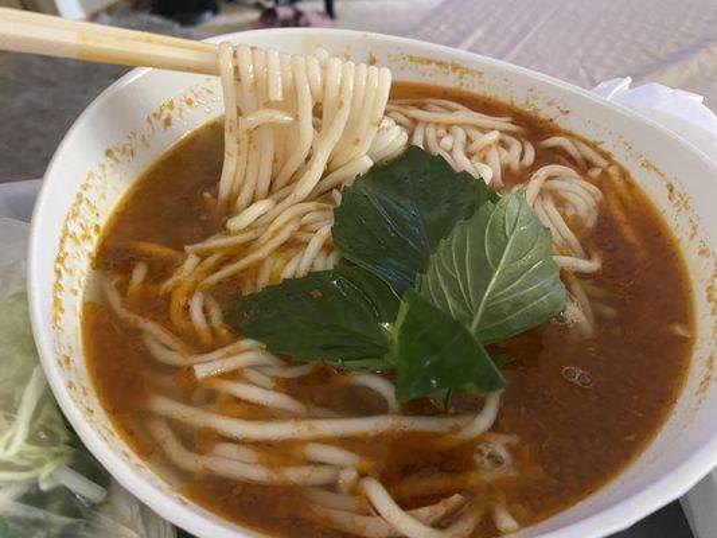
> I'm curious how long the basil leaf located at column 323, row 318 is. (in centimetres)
About 4.4 cm.
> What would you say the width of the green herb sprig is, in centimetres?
About 6.7 cm.
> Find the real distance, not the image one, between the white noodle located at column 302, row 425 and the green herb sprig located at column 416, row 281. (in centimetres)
About 5.1 cm.
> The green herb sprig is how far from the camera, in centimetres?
About 30.5 cm.
